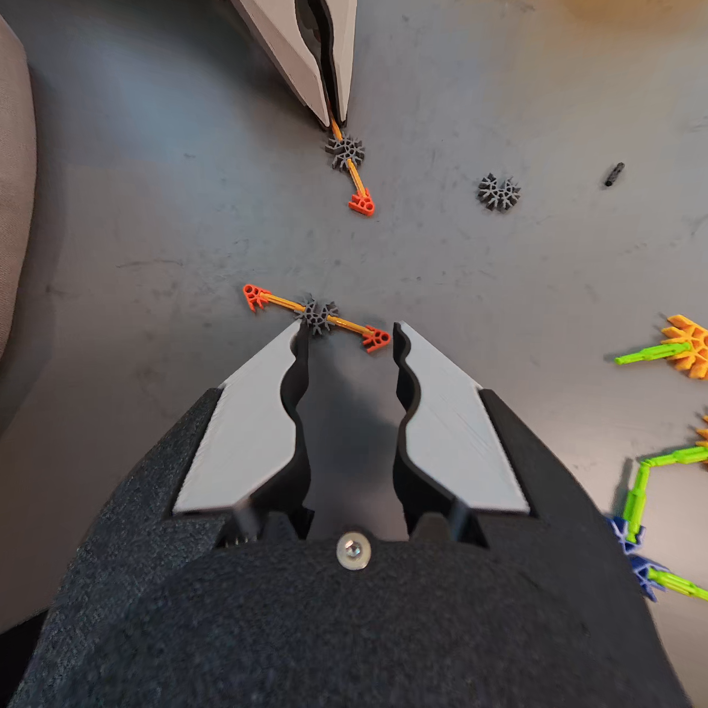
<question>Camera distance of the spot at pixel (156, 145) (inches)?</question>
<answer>I'd estimate 6.9 in.</answer>
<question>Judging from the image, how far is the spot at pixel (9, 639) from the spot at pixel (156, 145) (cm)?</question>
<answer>Roughly 25.2 cm in a straight line.</answer>
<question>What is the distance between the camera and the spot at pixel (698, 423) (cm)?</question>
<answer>It's roughly 15.5 cm from the lens.</answer>
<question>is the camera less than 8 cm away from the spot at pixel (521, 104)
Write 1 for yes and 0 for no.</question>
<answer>0</answer>
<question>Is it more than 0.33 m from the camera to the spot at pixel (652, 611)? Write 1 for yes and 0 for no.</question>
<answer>0</answer>
